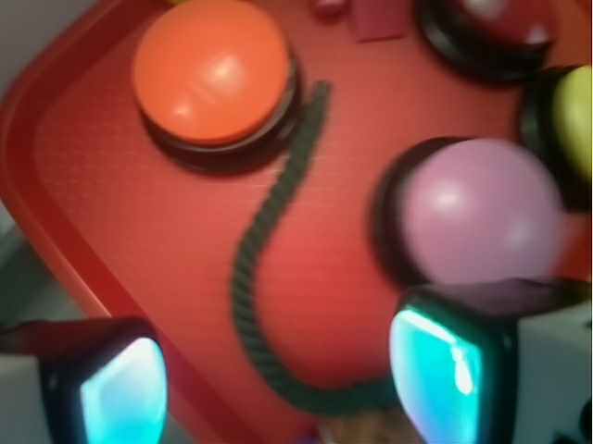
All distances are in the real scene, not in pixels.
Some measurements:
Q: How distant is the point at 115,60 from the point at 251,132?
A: roughly 101 mm
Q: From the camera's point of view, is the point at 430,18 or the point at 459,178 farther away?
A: The more distant is the point at 430,18.
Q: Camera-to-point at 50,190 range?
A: The point at 50,190 sits about 159 mm away.
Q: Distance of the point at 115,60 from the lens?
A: It's about 165 mm away.
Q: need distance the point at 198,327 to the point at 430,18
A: Roughly 199 mm in a straight line.
